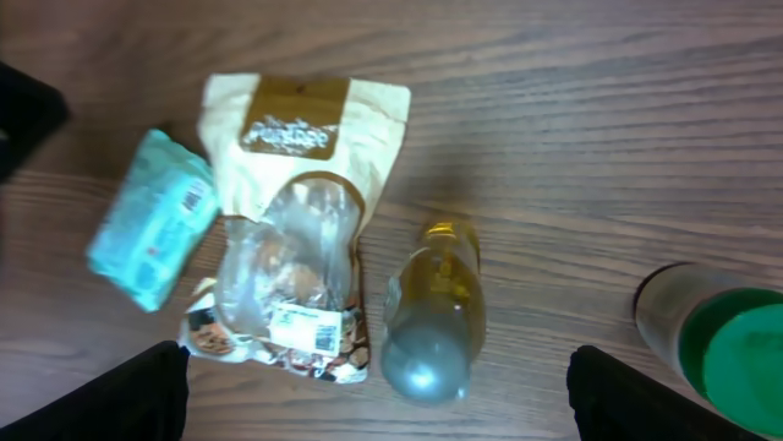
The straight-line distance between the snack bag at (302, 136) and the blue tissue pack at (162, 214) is 137 millimeters.
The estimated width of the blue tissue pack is 69 millimeters.
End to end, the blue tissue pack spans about 126 millimeters.
